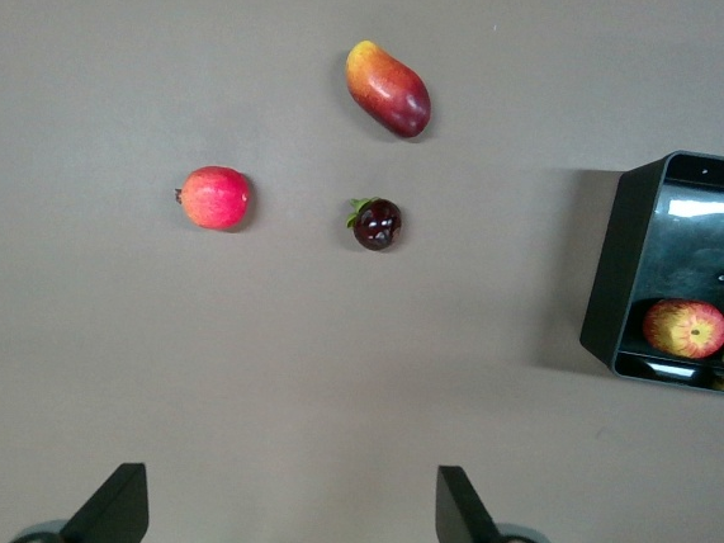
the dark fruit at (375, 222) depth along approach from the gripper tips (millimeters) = 419
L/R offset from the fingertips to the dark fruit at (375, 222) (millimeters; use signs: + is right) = +72
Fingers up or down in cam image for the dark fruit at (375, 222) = up
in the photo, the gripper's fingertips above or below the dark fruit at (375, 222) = below
